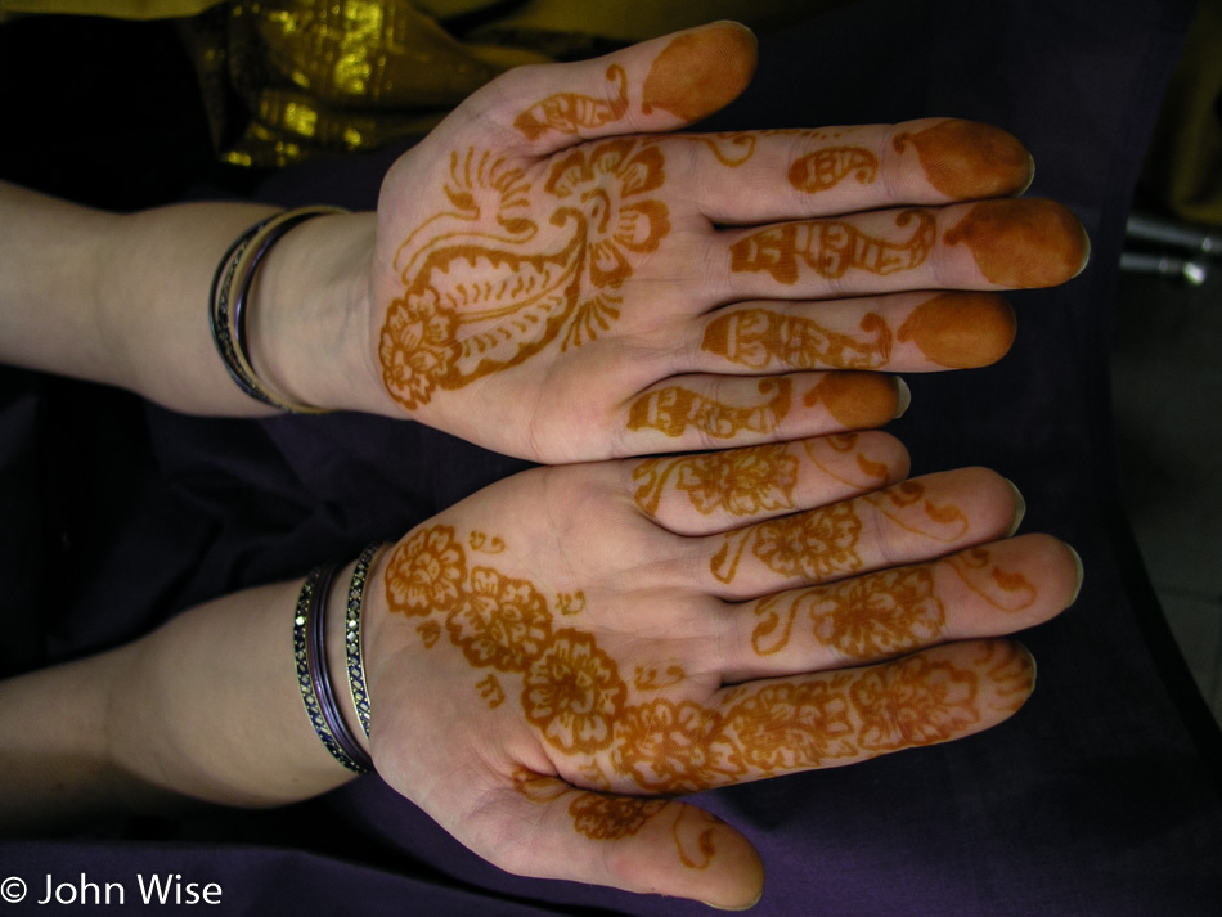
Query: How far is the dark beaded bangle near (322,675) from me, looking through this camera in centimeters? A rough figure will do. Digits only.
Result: 25
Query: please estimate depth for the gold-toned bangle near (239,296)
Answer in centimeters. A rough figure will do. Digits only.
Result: 28
